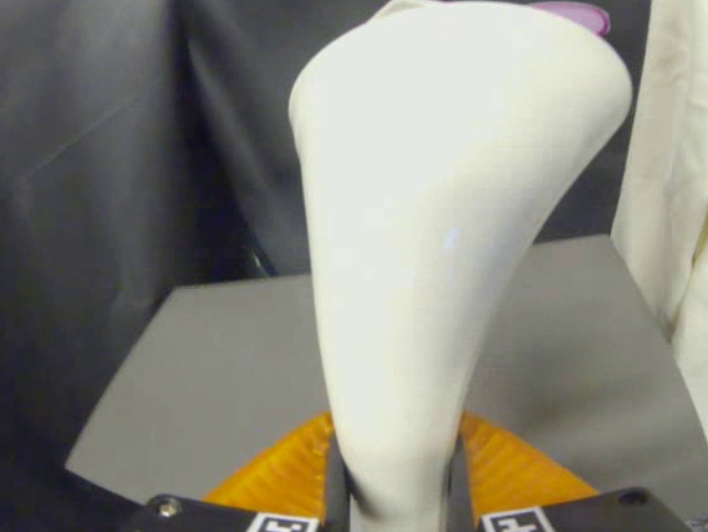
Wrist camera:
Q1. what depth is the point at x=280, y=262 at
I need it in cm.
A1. 66.8

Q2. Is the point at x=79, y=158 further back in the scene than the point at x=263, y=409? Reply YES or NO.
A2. YES

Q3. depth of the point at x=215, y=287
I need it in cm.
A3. 49.1

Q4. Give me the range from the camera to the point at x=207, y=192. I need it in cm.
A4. 55.8

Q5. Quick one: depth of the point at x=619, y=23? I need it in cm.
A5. 33.3

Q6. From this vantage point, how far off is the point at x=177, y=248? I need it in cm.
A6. 52.9

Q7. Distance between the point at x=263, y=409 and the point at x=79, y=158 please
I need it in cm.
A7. 43.0

